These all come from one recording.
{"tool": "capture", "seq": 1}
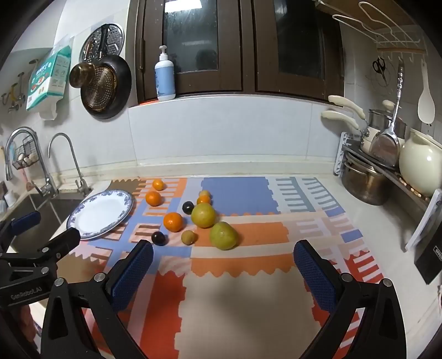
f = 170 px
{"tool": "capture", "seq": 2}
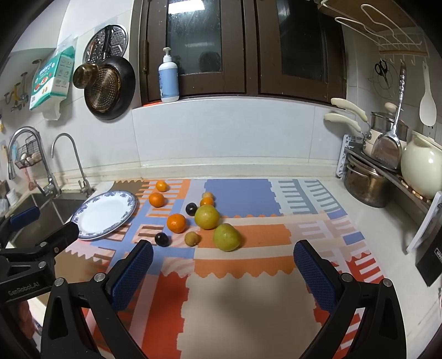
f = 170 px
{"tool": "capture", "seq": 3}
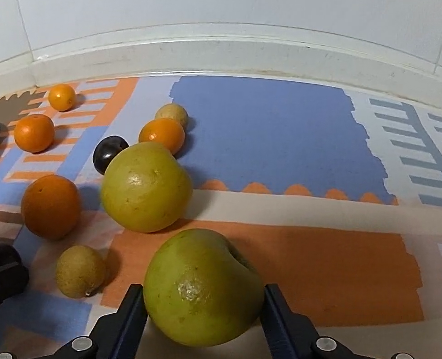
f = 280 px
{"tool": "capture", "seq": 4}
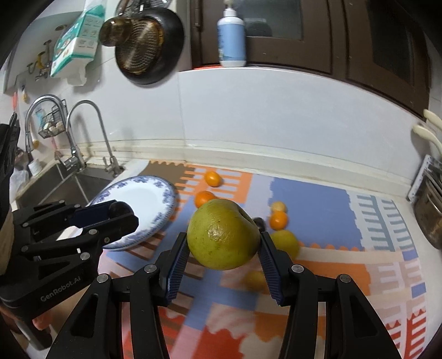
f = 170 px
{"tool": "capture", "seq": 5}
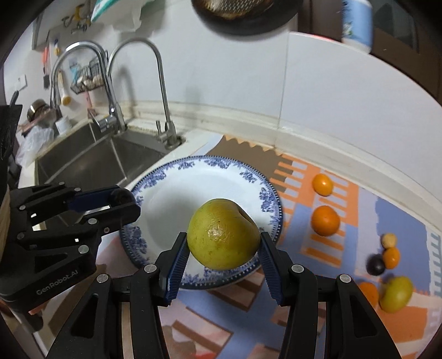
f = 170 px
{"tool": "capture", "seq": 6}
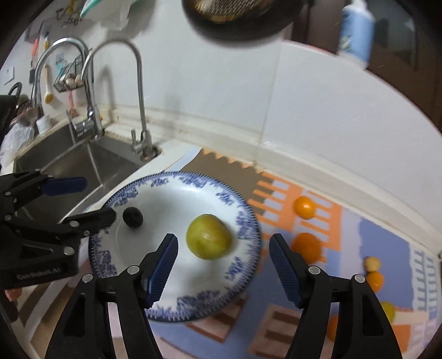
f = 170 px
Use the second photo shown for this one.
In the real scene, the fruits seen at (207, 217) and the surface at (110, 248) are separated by 21.9 cm, point to point.
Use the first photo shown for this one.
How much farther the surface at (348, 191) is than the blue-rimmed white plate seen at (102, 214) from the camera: 6.7 cm.
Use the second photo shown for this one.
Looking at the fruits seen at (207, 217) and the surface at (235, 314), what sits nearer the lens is the surface at (235, 314).
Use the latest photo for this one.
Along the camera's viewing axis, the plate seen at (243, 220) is 21.6 cm out.
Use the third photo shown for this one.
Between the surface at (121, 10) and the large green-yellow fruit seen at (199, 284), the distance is 34.6 cm.
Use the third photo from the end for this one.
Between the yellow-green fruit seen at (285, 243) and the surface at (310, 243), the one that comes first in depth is the yellow-green fruit seen at (285, 243).
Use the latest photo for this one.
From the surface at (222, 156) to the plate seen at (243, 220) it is 15.9 cm.
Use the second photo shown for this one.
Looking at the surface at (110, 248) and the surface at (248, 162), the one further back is the surface at (248, 162).
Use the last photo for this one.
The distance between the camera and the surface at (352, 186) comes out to 25.7 cm.
